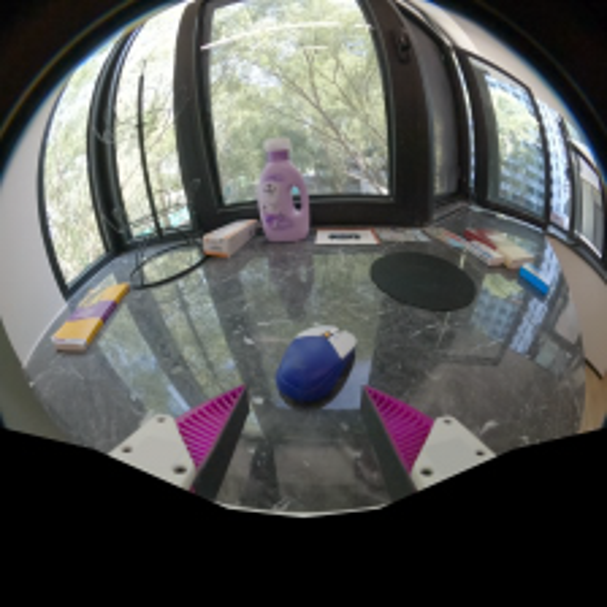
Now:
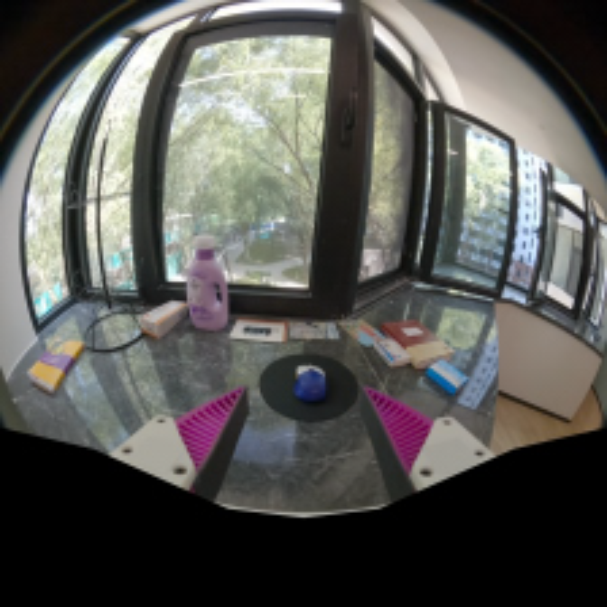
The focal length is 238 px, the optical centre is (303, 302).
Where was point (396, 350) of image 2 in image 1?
[490, 251]
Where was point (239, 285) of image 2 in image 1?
[318, 195]
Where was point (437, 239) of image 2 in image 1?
[487, 168]
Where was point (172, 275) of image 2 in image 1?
[230, 199]
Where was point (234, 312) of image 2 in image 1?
[313, 224]
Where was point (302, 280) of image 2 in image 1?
[380, 187]
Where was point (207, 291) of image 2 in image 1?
[285, 195]
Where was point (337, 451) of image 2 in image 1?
[483, 337]
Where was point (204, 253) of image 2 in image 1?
[278, 154]
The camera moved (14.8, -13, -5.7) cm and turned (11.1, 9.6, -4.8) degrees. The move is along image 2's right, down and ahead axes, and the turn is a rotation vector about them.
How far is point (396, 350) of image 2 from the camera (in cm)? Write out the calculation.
In image 1: (490, 251)
Lens distortion: too large to triangulate
Depth ≈ 60.3 cm
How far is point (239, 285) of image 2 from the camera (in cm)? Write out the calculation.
In image 1: (318, 195)
Lens distortion: too large to triangulate
Depth ≈ 76.5 cm
